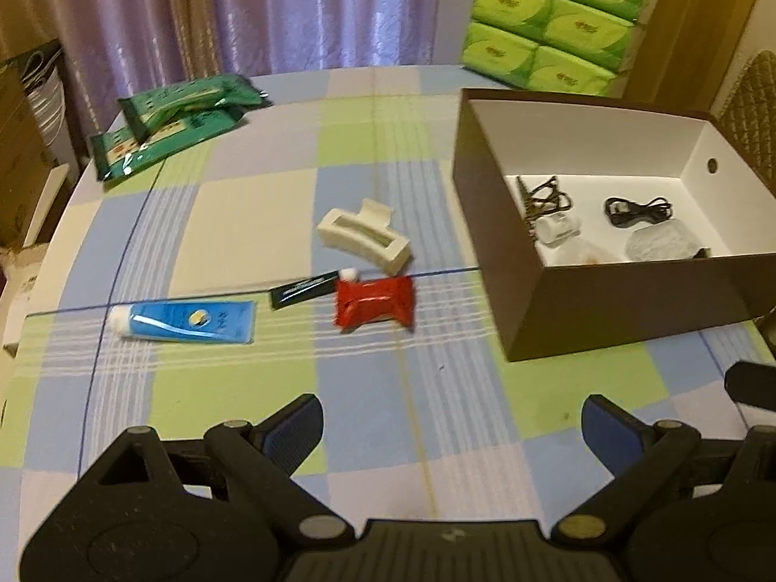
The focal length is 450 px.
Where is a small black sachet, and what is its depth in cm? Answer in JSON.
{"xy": [304, 290], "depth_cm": 38.2}
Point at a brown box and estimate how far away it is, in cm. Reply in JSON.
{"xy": [670, 295], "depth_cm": 32.8}
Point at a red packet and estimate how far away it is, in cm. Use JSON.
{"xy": [376, 304], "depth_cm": 36.3}
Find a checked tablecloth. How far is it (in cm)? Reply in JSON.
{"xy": [254, 224], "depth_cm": 42.8}
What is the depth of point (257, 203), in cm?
44.9
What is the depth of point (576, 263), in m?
0.42
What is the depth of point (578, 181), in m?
0.53
